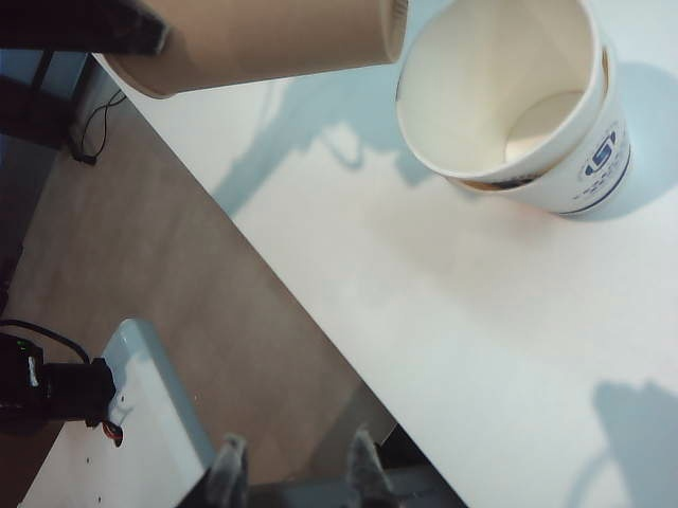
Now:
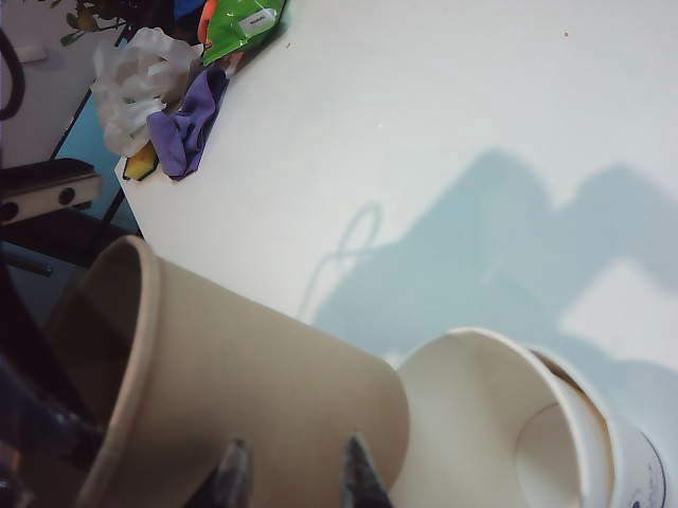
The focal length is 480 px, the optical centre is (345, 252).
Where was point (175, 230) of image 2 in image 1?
hidden
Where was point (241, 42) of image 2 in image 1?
out of view
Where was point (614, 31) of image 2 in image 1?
out of view
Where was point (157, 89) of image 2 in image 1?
out of view
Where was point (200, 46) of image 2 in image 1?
out of view
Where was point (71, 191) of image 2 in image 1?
moved
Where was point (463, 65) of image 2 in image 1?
out of view
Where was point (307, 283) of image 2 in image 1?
hidden
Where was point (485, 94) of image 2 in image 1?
out of view
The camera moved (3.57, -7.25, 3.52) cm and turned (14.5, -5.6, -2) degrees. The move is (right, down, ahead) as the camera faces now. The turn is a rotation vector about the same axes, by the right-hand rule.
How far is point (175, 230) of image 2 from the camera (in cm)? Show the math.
In image 1: hidden, so can't triangulate
Estimated depth ≈ 68.0 cm
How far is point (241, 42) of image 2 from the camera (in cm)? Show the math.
In image 1: out of view, so can't triangulate
Estimated depth ≈ 66.6 cm
